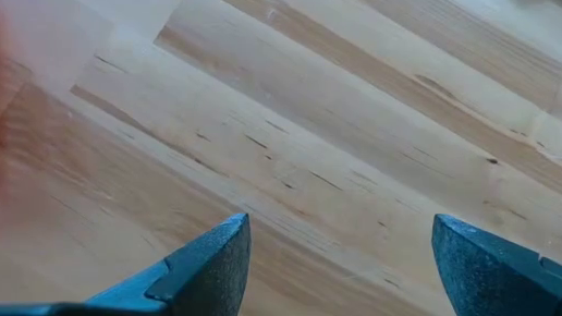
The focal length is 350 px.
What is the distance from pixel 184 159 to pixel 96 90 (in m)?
0.06

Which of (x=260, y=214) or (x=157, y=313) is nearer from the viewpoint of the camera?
(x=157, y=313)

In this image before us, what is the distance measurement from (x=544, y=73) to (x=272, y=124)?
180mm

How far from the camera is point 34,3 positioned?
0.21 m

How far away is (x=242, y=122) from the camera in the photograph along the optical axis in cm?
20.4

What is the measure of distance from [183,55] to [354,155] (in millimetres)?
114

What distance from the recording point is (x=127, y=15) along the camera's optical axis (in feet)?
0.69

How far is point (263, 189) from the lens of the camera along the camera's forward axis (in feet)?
0.65

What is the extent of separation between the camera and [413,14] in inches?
8.57

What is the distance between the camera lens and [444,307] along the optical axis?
0.632ft

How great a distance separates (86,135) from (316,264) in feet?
0.47

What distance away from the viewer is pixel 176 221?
7.69 inches

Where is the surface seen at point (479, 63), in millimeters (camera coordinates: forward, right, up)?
(215, 127, 60)

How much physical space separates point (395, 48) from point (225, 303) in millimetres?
186

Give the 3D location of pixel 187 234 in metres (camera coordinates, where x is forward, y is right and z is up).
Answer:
(0.195, -0.050, -0.041)

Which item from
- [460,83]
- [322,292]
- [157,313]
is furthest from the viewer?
[460,83]

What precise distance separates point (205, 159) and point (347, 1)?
0.13 m

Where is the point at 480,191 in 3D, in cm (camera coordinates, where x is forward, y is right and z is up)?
(20.4, 12.2, -2.0)

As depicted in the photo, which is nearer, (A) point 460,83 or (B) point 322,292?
(B) point 322,292

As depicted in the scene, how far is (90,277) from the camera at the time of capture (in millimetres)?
190

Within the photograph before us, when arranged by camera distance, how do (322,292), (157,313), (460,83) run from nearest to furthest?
(157,313) < (322,292) < (460,83)

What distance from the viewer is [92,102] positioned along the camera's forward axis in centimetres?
20.3
